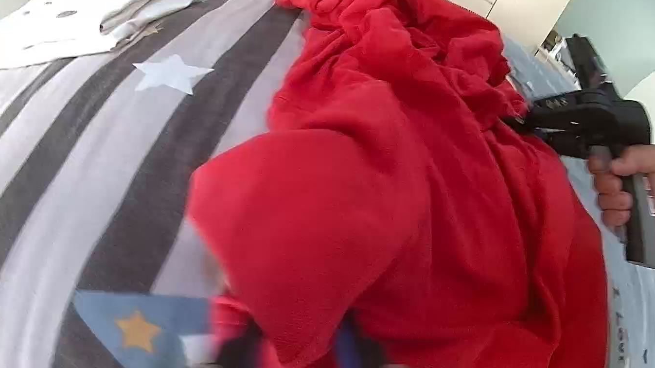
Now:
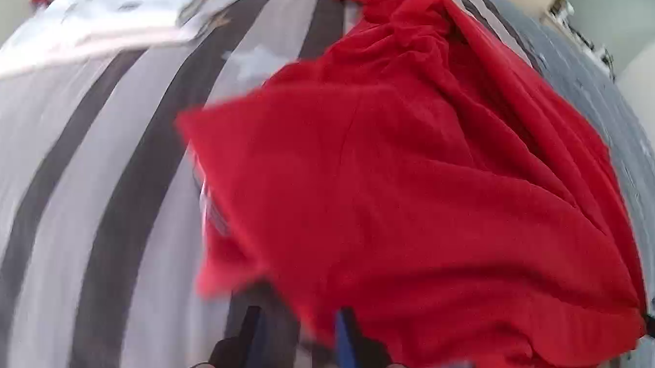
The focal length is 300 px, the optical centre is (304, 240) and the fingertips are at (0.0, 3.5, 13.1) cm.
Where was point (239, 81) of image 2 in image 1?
[135, 93]
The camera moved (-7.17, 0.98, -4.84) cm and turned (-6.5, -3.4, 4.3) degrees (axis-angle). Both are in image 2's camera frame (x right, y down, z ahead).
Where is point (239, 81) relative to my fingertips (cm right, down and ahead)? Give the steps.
Same point in image 1: (135, 93)
Lens distortion: too large to triangulate
Depth by eye ≈ 22.4 cm
Right of the camera ≈ -5.5 cm
Down from the camera ≈ -13.4 cm
Offset = (right, down, depth) - fingertips = (-5.5, -13.4, 22.4) - (0.0, 3.5, 13.1) = (-5.5, -16.9, 9.3) cm
Between the fingers? no
